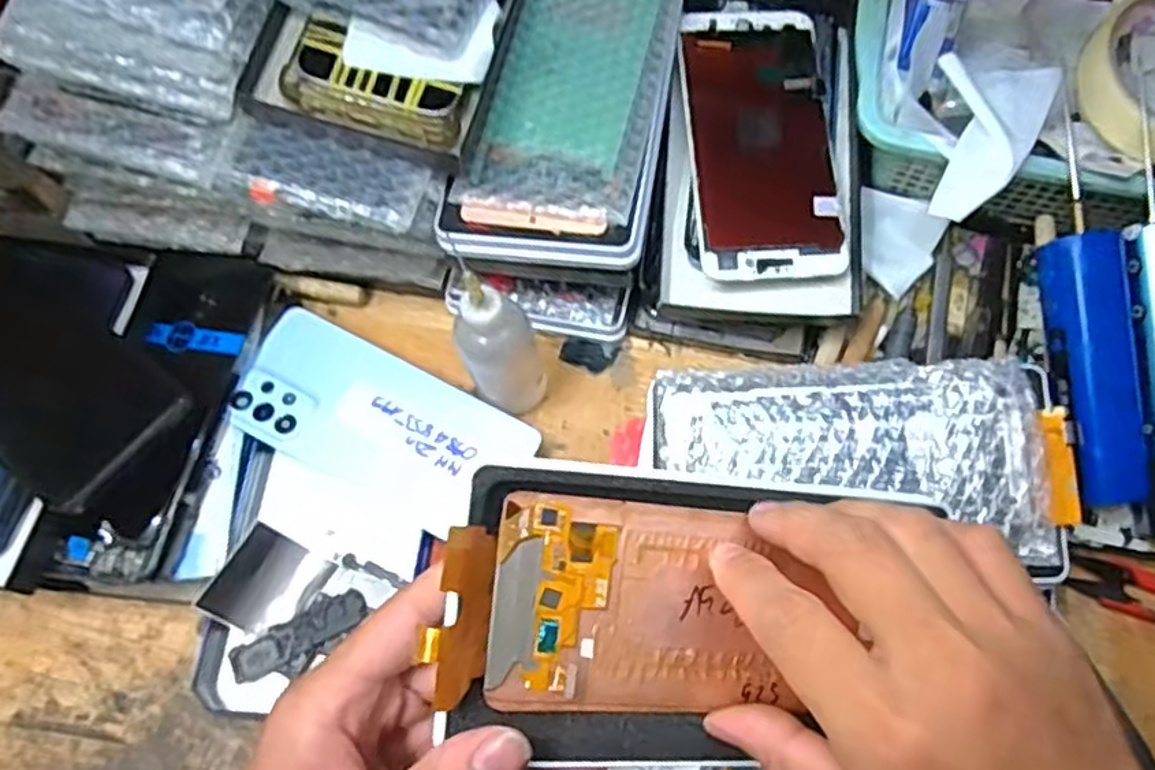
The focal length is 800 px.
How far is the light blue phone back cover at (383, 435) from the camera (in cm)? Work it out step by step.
Edge pixels: (274, 327), (532, 460)
True span ≈ 15.0 cm
Span in pixels = √((532 - 274)² + (460 - 327)²) = 290 px
Distance from the camera = focal length · true span / span in pixels = 800 · 15.0 / 290 = 41.4 cm
